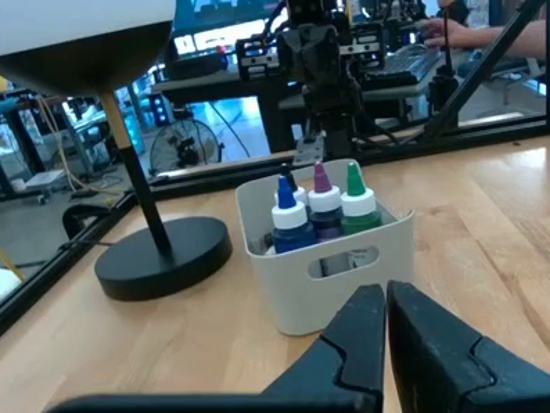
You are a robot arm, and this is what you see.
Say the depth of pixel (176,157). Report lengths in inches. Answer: Roughly 135.5 inches.
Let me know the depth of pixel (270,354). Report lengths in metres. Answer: Roughly 0.355 metres.
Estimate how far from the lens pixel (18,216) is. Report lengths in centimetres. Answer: Roughly 371.9 centimetres.
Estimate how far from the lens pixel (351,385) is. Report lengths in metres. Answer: Roughly 0.058 metres.
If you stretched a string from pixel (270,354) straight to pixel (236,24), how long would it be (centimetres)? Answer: Roughly 125.9 centimetres.
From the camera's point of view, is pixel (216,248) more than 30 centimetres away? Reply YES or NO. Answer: YES.
